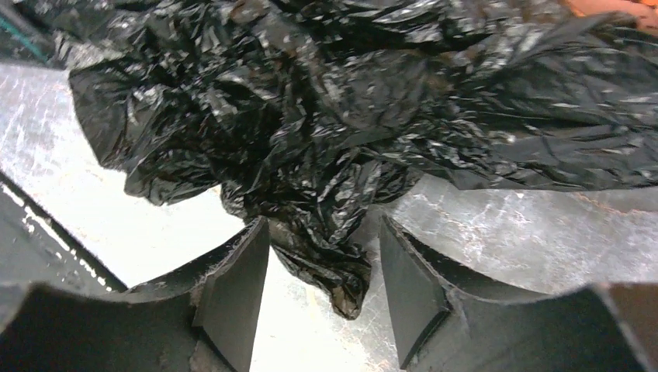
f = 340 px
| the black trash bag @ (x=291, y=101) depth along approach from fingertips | 2.2cm |
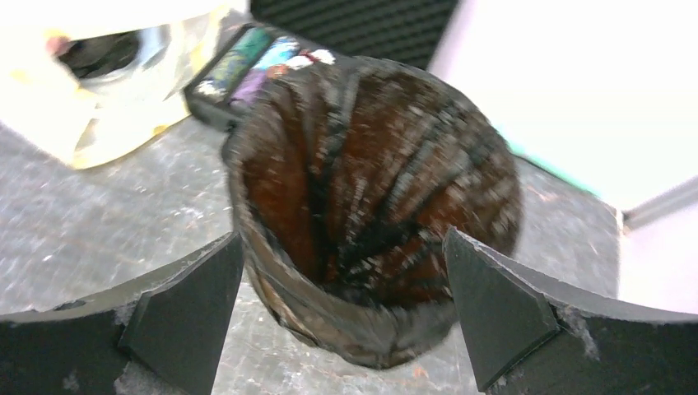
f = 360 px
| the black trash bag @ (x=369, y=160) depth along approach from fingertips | 19.2cm |
